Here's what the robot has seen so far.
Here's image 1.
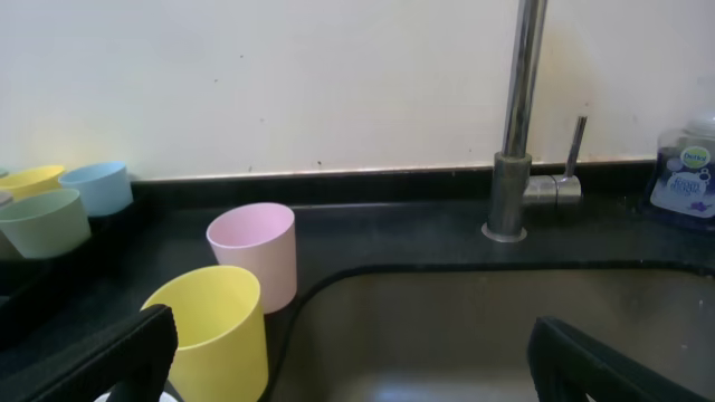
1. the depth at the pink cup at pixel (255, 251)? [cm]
28.2cm
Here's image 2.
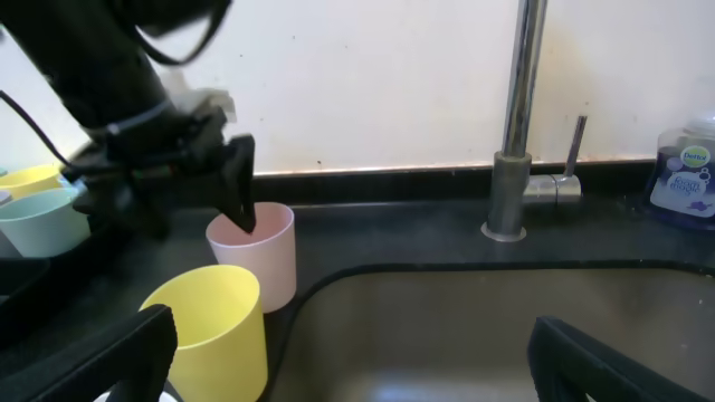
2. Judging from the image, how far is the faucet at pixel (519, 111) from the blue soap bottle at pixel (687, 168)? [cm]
20.1cm
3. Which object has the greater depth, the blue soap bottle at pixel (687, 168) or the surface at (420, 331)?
the blue soap bottle at pixel (687, 168)
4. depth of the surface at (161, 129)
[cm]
22.7cm
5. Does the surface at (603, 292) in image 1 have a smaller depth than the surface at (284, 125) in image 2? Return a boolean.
true
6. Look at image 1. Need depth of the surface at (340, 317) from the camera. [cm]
33.6cm
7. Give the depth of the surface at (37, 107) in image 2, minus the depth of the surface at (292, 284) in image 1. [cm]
15.4cm
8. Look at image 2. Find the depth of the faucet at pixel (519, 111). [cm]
34.1cm
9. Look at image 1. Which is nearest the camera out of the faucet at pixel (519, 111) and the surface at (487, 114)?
the faucet at pixel (519, 111)
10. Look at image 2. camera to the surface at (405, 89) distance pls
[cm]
43.6cm
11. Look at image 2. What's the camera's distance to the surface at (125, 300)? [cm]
35.8cm
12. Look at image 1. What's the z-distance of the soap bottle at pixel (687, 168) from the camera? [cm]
37.8cm
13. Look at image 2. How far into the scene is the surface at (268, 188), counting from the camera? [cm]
49.3cm
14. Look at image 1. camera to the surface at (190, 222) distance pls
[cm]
48.8cm
